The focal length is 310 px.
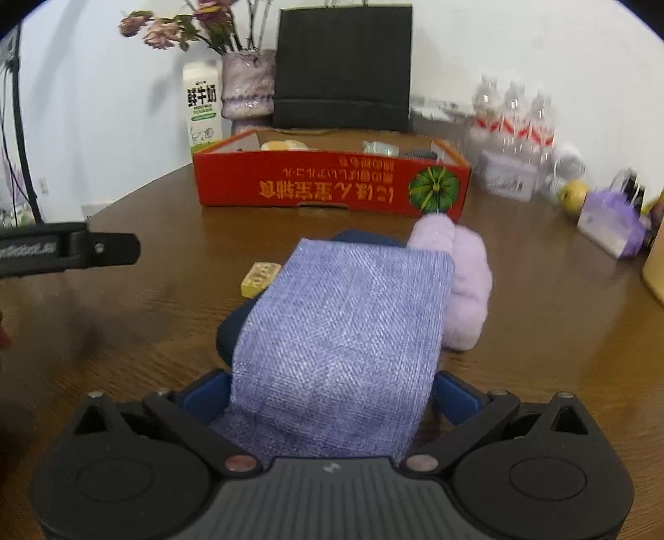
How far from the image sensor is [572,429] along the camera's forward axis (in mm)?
63

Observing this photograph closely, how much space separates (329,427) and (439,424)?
0.189 feet

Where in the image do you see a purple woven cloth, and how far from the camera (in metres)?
(340,324), 0.144 metres

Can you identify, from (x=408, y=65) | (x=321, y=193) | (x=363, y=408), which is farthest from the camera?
(x=408, y=65)

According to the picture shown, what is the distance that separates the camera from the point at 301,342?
13.6 cm

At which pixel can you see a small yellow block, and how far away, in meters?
(259, 278), 0.218 meters

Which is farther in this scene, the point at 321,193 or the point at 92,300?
the point at 321,193

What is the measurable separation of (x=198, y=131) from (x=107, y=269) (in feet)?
1.349

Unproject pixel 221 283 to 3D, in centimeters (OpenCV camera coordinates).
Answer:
(-8.8, -1.3, 23.4)

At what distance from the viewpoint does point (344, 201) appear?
344 mm

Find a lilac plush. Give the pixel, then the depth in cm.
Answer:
[465,291], 16.4 cm

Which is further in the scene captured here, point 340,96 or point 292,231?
point 340,96

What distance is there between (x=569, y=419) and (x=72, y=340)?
295mm

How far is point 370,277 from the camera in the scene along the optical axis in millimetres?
166

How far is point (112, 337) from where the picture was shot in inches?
7.16

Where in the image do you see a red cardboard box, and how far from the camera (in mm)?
(332, 183), 331 mm

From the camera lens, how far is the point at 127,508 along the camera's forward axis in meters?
0.035

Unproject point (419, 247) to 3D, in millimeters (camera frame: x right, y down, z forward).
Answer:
(54, -32, 186)

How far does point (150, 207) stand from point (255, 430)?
0.401 m

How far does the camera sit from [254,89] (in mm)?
484

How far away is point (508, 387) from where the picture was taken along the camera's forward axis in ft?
0.523
